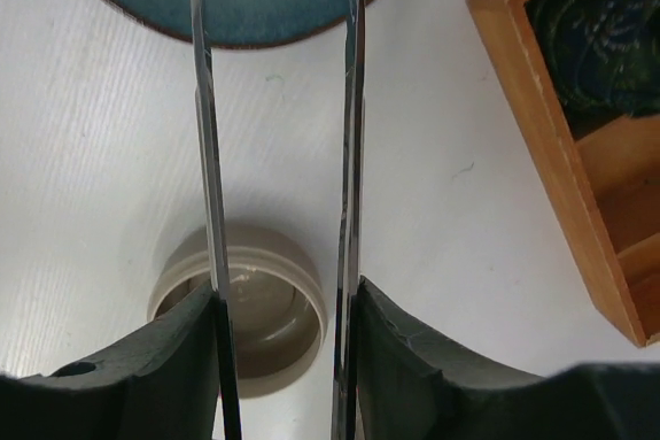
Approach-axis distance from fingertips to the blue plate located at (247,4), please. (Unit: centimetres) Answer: around 14.9 centimetres
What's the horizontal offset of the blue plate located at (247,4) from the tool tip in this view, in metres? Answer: 0.020 metres left
